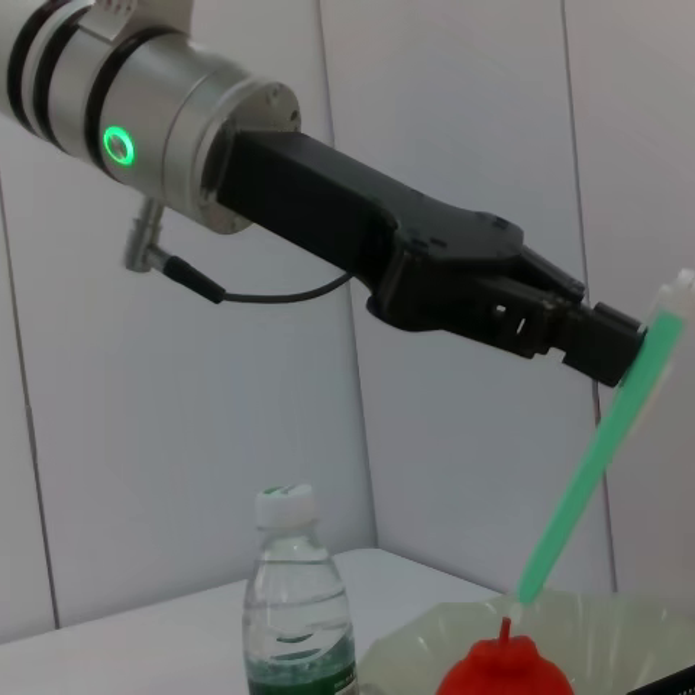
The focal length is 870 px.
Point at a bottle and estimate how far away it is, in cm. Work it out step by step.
Location: (297, 614)
Opposite edges: (245, 594), (345, 588)
Span in pixels = √((345 − 245)² + (594 − 588)²) = 100 px
Real span ≈ 5.4 cm
Distance from the camera = focal length × real span / span in pixels = 870 × 5.4 / 100 = 47.0 cm
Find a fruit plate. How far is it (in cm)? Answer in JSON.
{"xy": [645, 630], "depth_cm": 59.4}
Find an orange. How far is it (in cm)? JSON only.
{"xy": [508, 669], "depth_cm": 49.2}
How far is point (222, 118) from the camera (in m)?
0.313
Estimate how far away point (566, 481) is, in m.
0.725
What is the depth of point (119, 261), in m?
0.876
